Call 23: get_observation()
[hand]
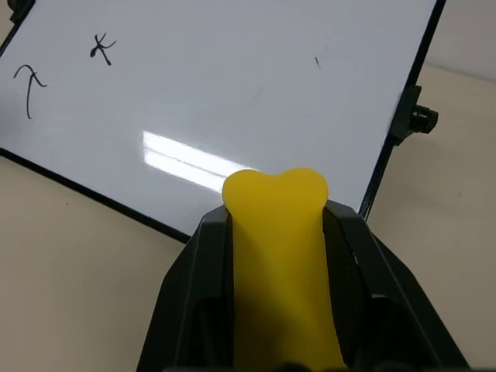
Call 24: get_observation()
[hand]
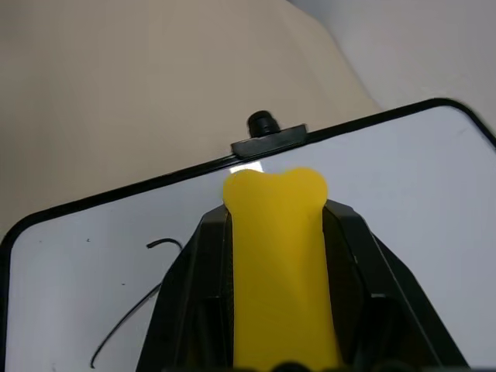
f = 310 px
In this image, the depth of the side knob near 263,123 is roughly 13 centimetres.
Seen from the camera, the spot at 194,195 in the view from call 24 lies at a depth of 12 centimetres.
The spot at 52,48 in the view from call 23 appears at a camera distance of 22 centimetres.
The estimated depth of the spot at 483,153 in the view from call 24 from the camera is 12 centimetres.
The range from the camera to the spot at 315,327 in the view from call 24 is 8 centimetres.
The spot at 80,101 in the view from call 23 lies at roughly 20 centimetres from the camera.
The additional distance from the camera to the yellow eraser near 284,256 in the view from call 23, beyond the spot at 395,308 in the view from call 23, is 3 centimetres.
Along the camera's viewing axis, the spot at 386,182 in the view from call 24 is 12 centimetres out.
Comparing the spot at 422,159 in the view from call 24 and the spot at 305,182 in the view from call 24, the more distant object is the spot at 422,159 in the view from call 24.
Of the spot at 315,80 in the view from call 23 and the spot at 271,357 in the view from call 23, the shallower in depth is the spot at 271,357 in the view from call 23.
